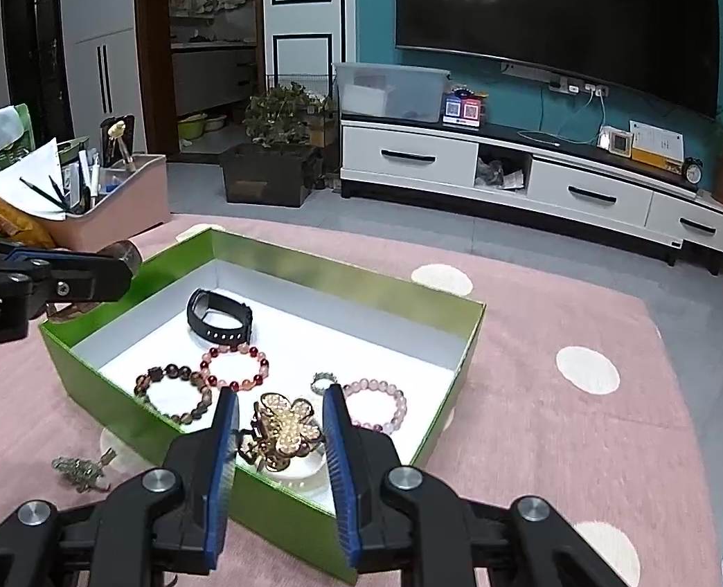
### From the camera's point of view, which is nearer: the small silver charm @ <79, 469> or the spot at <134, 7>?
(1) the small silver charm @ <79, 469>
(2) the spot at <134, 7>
(1)

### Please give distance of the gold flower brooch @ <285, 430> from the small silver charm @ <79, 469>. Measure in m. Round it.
0.2 meters

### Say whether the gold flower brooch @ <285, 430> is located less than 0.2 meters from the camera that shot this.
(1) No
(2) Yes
(2)

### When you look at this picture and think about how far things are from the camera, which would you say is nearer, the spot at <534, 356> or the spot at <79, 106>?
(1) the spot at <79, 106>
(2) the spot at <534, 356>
(2)

